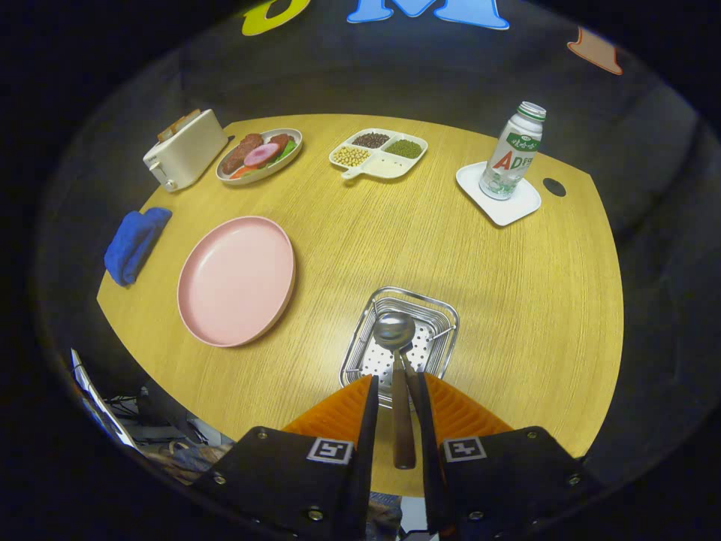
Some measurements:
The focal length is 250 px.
the surface at (499, 267) distance from viewpoint - 29.1 cm
excess range of the surface at (584, 170) relative to the surface at (567, 318) - 12.8 cm
the desk at (515, 300) or the surface at (336, 236) in front - the desk at (515, 300)
the surface at (374, 225) observed depth - 35.0 cm
3D distance between the surface at (499, 267) and the desk at (515, 300) - 5.6 cm
